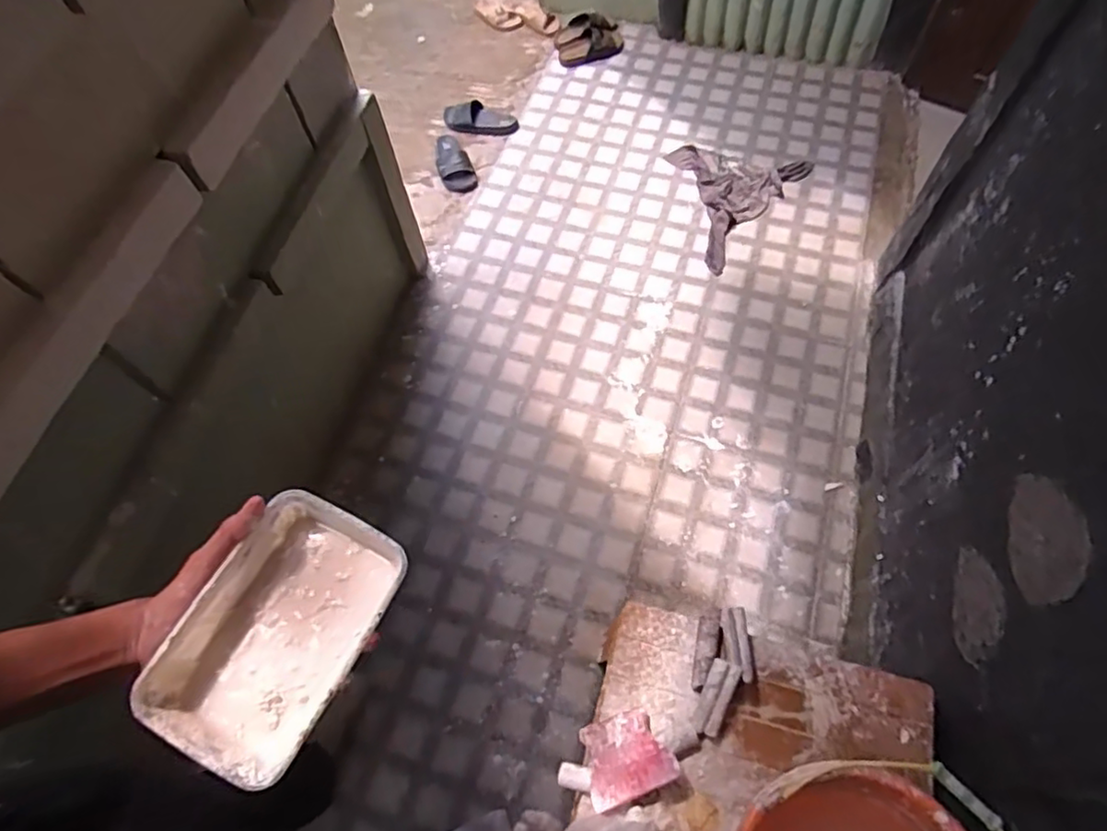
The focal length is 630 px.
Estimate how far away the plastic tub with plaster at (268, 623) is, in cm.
42.4
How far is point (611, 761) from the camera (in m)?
0.829
